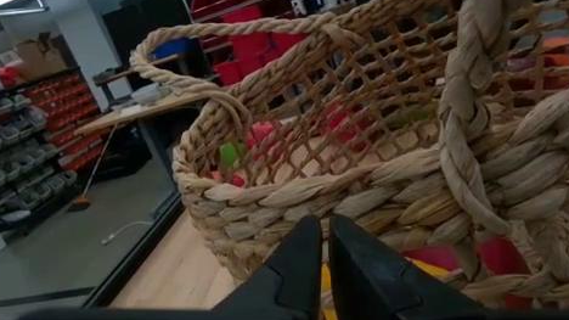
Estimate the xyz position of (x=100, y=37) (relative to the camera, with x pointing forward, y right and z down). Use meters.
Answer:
(4.823, -2.225, -1.483)

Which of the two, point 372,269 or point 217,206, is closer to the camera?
point 372,269

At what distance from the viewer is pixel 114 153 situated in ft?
13.606

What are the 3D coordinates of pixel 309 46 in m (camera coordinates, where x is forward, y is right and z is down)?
(0.296, 0.019, -0.084)

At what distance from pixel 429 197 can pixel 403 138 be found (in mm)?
226

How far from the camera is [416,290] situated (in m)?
0.064

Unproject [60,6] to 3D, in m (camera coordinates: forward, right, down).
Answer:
(4.796, -2.692, -1.839)

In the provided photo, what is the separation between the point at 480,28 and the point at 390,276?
2.68 inches

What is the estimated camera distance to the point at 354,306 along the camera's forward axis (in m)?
0.079

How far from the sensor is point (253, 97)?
0.276 metres

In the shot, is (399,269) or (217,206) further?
(217,206)

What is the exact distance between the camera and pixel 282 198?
12.5 cm

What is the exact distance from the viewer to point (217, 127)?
0.242 m

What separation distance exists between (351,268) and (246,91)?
207 mm

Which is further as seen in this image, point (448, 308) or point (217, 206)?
point (217, 206)

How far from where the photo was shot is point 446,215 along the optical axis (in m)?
0.107

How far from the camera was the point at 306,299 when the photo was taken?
0.062 meters

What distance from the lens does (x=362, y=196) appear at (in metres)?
0.114
